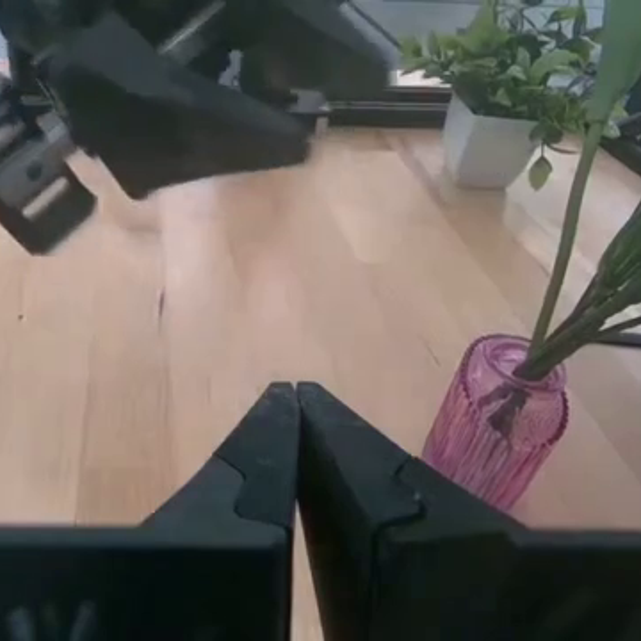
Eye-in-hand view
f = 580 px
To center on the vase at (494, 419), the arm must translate right.
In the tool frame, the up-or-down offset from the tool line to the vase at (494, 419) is 6.4 cm down.
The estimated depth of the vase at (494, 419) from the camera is 23.2 cm.
